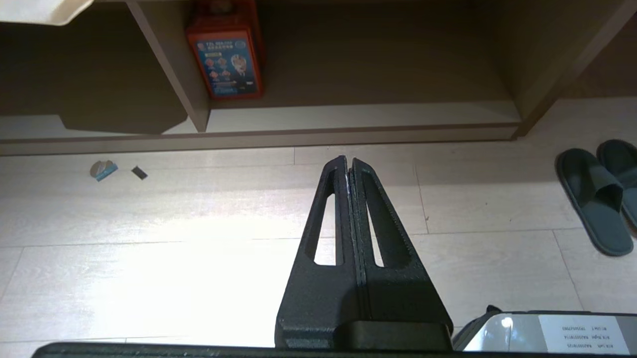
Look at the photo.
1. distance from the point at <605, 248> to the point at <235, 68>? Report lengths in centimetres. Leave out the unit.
92.3
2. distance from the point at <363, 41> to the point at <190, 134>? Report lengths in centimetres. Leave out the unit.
54.5
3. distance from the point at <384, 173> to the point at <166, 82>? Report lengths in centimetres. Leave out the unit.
62.1
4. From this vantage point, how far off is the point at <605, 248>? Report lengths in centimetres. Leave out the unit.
70.4
